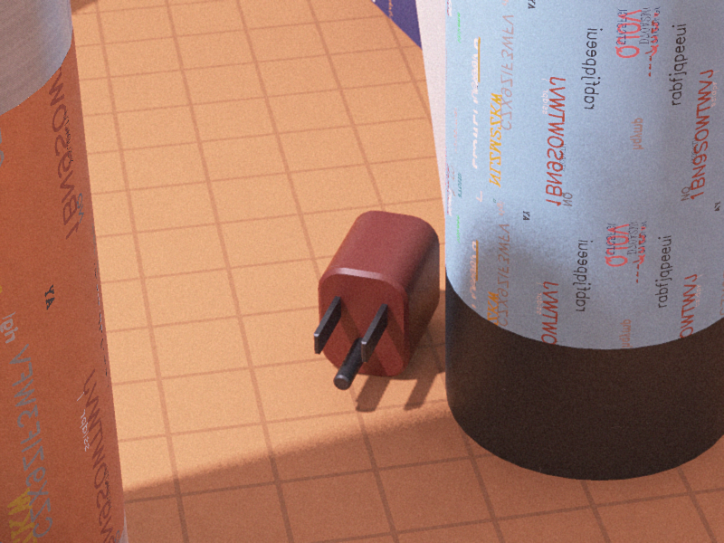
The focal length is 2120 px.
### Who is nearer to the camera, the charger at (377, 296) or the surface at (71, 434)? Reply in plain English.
From the camera's viewpoint, the closer of the charger at (377, 296) and the surface at (71, 434) is the surface at (71, 434).

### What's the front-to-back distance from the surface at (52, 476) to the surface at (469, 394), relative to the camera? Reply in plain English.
Measured from the camera, the surface at (469, 394) sits behind the surface at (52, 476) by 12.1 centimeters.

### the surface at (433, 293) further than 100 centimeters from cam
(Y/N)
N

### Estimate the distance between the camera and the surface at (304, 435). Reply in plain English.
The distance from the camera to the surface at (304, 435) is 54.2 centimeters.

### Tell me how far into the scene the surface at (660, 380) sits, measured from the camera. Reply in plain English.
The camera depth at the surface at (660, 380) is 51.0 centimeters.

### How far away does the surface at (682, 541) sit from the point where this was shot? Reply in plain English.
The camera sees the surface at (682, 541) at a depth of 50.4 centimeters.

